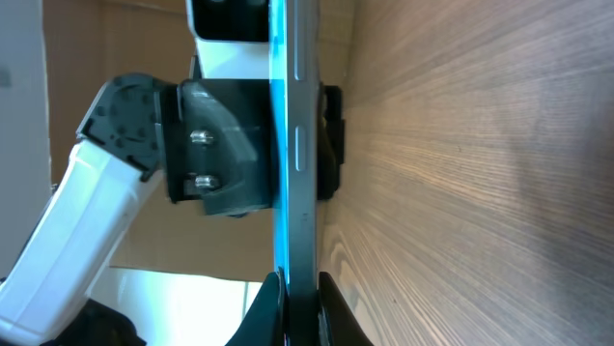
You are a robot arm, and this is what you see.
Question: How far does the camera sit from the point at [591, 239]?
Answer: I'd estimate 18 cm.

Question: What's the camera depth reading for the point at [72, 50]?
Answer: Approximately 74 cm.

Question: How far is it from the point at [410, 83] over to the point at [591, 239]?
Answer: Roughly 30 cm in a straight line.

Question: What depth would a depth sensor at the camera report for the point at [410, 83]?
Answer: 43 cm.

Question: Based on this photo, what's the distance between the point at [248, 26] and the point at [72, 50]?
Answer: About 82 cm.

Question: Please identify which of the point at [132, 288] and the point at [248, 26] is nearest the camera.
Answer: The closer one is the point at [248, 26].

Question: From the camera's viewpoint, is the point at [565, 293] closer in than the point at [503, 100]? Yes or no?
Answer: yes

